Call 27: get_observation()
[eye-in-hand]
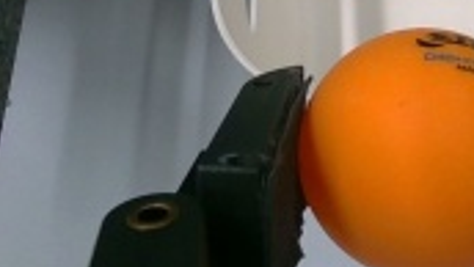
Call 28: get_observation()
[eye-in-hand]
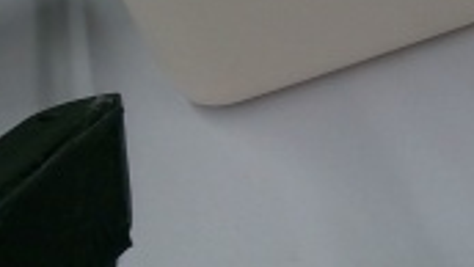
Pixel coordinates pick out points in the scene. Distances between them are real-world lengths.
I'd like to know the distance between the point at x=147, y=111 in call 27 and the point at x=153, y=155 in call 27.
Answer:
0.9 inches
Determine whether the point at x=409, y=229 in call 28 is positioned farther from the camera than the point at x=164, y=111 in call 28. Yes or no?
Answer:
no
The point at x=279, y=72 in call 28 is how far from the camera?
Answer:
The point at x=279, y=72 in call 28 sits about 12.1 inches away.
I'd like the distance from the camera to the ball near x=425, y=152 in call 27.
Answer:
The ball near x=425, y=152 in call 27 sits about 3.1 inches away.
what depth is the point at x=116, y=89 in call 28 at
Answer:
I'd say 14.2 inches.
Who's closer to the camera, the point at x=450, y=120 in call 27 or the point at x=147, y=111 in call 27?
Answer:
I'd say the point at x=450, y=120 in call 27.
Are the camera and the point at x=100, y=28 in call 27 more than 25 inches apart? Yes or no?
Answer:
no
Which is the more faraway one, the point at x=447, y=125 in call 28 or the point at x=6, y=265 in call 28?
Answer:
The point at x=447, y=125 in call 28 is further.
